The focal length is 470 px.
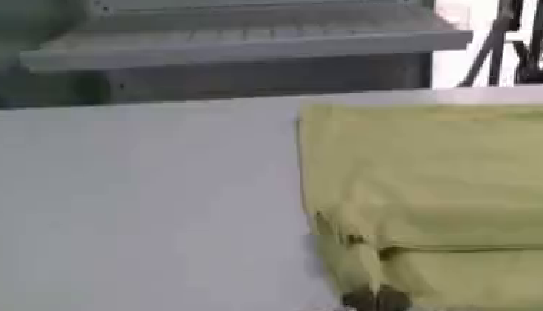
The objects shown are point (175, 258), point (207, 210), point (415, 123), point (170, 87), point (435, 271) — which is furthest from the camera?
point (170, 87)

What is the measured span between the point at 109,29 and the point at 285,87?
453 mm

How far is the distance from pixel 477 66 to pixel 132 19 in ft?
3.09

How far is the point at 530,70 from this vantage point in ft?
3.54

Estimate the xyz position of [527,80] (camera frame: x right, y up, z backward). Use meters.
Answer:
(0.629, 0.187, -1.088)

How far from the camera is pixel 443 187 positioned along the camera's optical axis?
0.30 meters

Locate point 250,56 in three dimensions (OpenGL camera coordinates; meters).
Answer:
(-0.038, 0.202, -1.000)

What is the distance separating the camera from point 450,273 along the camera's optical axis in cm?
23.0

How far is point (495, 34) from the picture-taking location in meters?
0.87

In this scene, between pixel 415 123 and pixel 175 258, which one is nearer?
pixel 175 258

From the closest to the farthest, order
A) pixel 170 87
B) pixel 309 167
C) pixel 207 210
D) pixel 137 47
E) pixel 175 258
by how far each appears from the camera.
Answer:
pixel 175 258 → pixel 207 210 → pixel 309 167 → pixel 137 47 → pixel 170 87

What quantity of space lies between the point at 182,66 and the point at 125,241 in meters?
1.09

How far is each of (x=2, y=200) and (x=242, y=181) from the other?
6.28 inches

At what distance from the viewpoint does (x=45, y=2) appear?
115.8 centimetres

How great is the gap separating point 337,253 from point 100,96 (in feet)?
4.04

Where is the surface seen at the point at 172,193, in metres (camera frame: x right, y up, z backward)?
(-0.066, -0.026, -0.334)

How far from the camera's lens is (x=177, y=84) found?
1.34 meters

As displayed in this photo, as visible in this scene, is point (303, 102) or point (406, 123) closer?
point (406, 123)

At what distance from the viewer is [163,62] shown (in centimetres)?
100.3

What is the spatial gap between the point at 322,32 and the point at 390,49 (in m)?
0.15

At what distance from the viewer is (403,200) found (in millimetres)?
295

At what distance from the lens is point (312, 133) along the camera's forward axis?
400mm

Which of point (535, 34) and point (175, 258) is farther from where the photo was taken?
point (535, 34)
